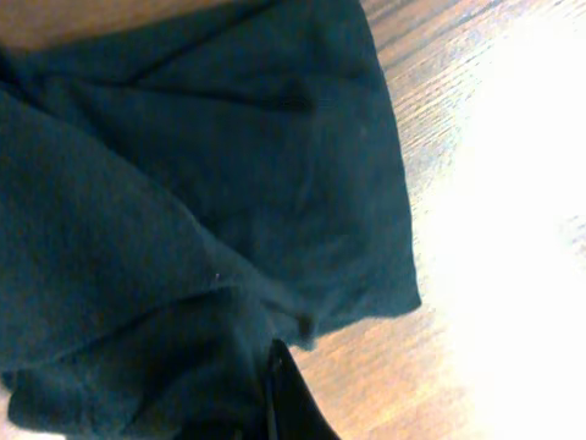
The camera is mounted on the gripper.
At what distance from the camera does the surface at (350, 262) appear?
18.0cm or so.
